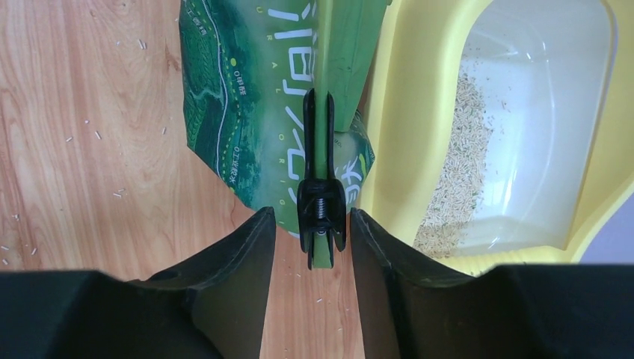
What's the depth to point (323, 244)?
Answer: 163 mm
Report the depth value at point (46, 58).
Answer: 265 mm
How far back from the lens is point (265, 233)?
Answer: 115 mm
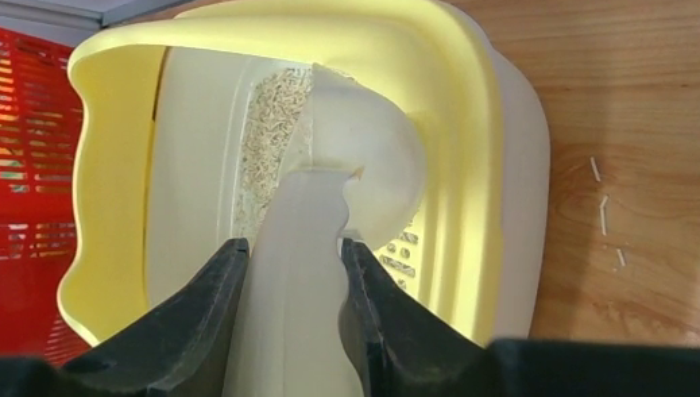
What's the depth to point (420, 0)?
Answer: 245 mm
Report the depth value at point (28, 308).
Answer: 602 mm
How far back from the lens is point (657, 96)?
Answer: 260 mm
